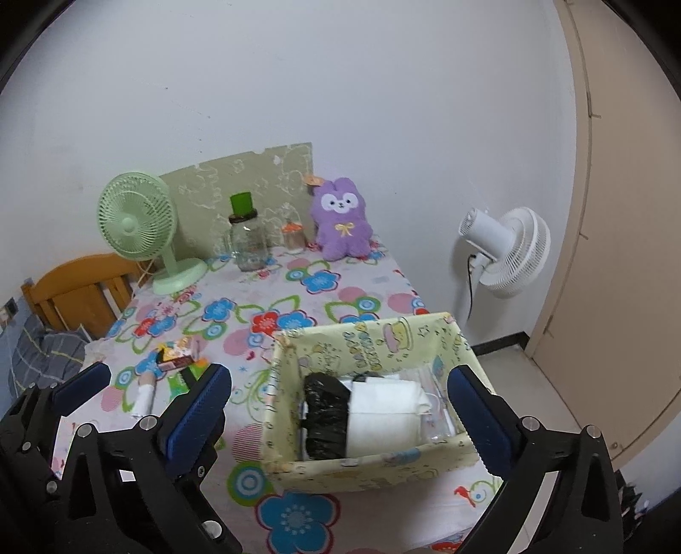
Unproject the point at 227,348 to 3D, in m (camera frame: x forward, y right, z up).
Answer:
(0.400, -0.182, -0.093)

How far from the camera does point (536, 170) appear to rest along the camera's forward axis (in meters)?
0.69

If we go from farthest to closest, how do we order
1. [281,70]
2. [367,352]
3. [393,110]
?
[393,110], [281,70], [367,352]

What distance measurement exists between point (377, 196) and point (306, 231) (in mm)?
229

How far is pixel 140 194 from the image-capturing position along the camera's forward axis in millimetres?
400

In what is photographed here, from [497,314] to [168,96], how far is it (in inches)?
58.88

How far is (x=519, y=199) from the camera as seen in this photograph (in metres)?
0.76

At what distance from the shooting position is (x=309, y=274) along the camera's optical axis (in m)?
0.59

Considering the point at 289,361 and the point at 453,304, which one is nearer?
the point at 289,361

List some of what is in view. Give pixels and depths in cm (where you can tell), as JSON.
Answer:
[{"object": "purple plush", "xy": [341, 226], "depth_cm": 60.6}, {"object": "crumpled black bag", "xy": [326, 416], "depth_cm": 25.0}, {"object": "flowered tabletop", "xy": [324, 273], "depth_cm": 58.1}, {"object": "glass jar", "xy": [248, 247]}, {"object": "yellow box", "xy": [366, 341], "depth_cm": 28.7}, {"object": "white folded cloth", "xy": [387, 414], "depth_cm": 23.0}]

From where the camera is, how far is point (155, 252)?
50.0 cm

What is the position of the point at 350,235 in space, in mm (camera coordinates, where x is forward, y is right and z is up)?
(608, 29, 132)

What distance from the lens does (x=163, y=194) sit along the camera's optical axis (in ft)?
1.43

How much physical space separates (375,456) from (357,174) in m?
0.68

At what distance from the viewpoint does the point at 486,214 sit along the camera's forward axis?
621 mm

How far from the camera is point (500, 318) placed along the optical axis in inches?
42.47

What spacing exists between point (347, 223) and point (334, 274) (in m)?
0.13

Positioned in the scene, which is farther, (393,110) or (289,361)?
(393,110)
